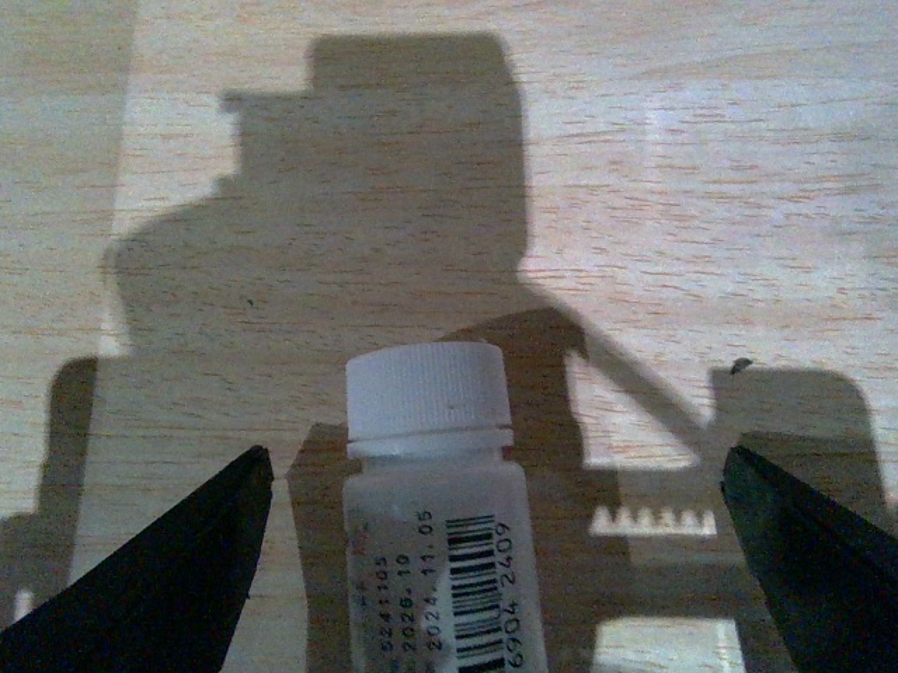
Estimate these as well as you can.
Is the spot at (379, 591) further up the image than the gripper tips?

no

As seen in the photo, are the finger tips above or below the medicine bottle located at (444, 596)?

above

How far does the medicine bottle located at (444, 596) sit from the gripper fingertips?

29mm

